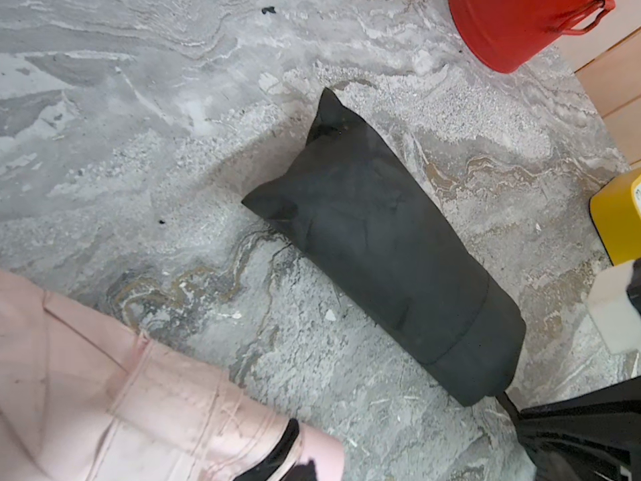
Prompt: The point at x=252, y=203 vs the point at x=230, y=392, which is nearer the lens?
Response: the point at x=230, y=392

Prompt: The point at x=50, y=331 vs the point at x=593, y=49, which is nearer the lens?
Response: the point at x=50, y=331

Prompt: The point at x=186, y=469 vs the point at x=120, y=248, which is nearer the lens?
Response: the point at x=186, y=469

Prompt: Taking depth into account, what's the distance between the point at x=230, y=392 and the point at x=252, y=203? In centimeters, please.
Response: around 7.5 cm

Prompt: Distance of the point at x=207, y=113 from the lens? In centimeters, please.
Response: around 23.8 cm

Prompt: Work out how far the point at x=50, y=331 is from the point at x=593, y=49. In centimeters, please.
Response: around 55.6 cm

